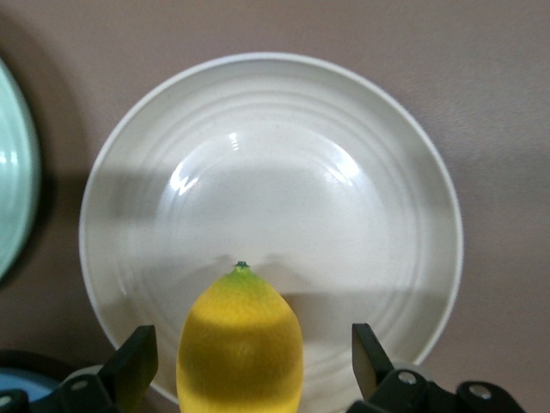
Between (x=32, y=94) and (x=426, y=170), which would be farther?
(x=32, y=94)

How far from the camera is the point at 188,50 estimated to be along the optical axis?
18.4 centimetres

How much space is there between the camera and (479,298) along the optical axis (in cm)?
18.8

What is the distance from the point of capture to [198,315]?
0.153 metres

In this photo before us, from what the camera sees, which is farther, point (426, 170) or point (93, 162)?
point (93, 162)

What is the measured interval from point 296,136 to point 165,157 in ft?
0.238

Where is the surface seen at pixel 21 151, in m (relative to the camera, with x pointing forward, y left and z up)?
(0.188, 0.146, 0.032)

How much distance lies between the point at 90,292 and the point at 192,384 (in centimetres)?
8.0

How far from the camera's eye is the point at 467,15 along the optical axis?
0.563 ft

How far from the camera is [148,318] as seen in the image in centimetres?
19.3

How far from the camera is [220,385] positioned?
13.6 centimetres

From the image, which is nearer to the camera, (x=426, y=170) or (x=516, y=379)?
(x=426, y=170)

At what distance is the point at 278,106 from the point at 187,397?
0.145m

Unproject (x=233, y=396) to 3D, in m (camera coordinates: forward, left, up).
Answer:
(0.135, 0.018, -0.077)

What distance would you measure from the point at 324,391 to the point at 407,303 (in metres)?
0.068

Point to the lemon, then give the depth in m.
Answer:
(241,345), 0.139 m

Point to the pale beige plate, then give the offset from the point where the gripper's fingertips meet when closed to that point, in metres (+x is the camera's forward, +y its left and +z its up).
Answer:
[284,198], offset (0.021, -0.015, 0.065)

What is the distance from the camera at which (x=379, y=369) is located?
114 mm

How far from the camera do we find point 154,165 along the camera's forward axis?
0.182 metres
